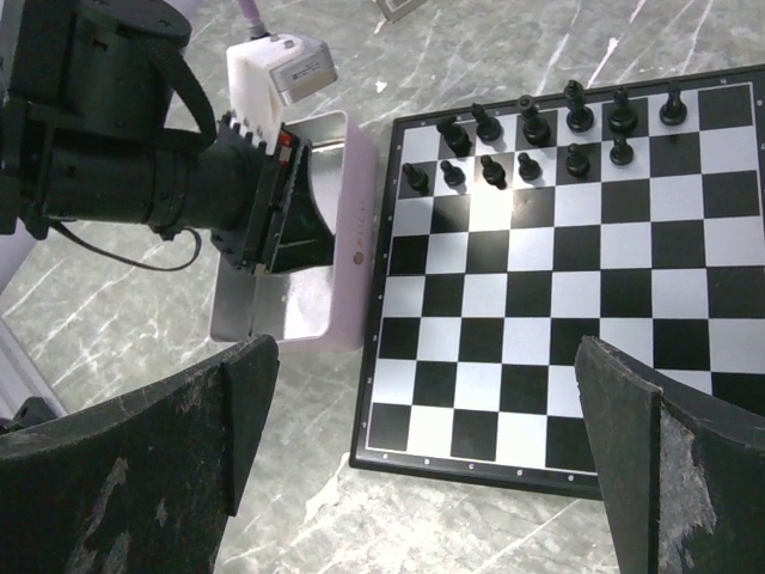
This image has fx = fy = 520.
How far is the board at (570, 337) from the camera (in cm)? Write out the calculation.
Physical span: about 28.2 cm
Opposite edges: (543, 97), (588, 496)
Span in the image = sqrt((588 - 543)^2 + (496 - 97)^2) = 402 px
Distance = focal length * physical span / span in the image = 520 * 28.2 / 402 = 36.5 cm
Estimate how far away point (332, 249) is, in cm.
42.0
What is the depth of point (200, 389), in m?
0.105
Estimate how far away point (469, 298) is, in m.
0.371
